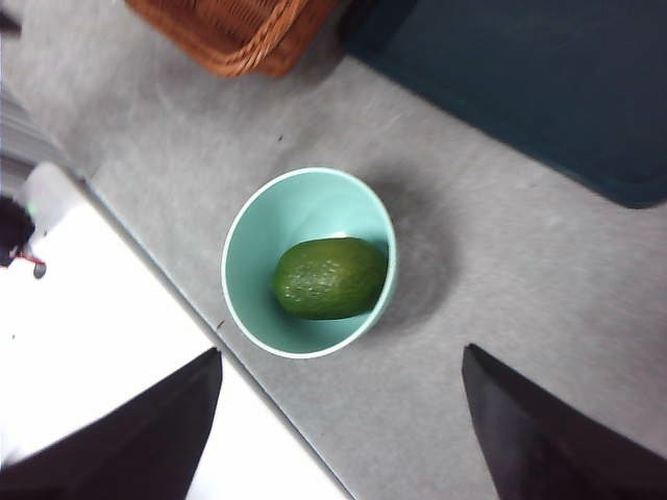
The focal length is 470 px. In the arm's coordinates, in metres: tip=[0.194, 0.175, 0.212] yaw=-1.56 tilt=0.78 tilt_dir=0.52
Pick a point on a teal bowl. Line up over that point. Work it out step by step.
Teal bowl: at (306, 203)
Going straight down, the gripper lands at: (474, 377)
Offset right in the picture ≈ -0.100 m
Offset up in the picture ≈ 0.115 m
Picture right, in the arm's axes = (cos(yaw), sin(yaw)) = (cos(-1.56), sin(-1.56)) = (0.011, -1.000)
Picture up, in the arm's axes = (-sin(yaw), cos(yaw)) = (1.000, 0.011)
Move = offset right * picture right + offset up * picture up = -0.100 * (0.011, -1.000) + 0.115 * (1.000, 0.011) = (0.114, 0.101) m
Goal = tip + move = (0.194, 0.175) + (0.114, 0.101) = (0.308, 0.276) m
Length of the move = sqrt(0.114^2 + 0.101^2) = 0.152 m
Lined up to begin with (within 0.02 m)? 0.152 >= 0.02, so no
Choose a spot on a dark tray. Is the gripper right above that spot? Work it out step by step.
Dark tray: at (561, 78)
Going straight down, the gripper lands at: (474, 377)
Offset right in the picture ≈ 0.068 m
Offset up in the picture ≈ 0.184 m
Picture right, in the arm's axes = (cos(yaw), sin(yaw)) = (cos(-1.56), sin(-1.56)) = (0.011, -1.000)
Picture up, in the arm's axes = (-sin(yaw), cos(yaw)) = (1.000, 0.011)
Move = offset right * picture right + offset up * picture up = 0.068 * (0.011, -1.000) + 0.184 * (1.000, 0.011) = (0.185, -0.066) m
Goal = tip + move = (0.194, 0.175) + (0.185, -0.066) = (0.379, 0.109) m
Length of the move = sqrt(0.185^2 + (-0.066)^2) = 0.196 m
Lined up (within 0.02 m)? 0.196 >= 0.02, so no
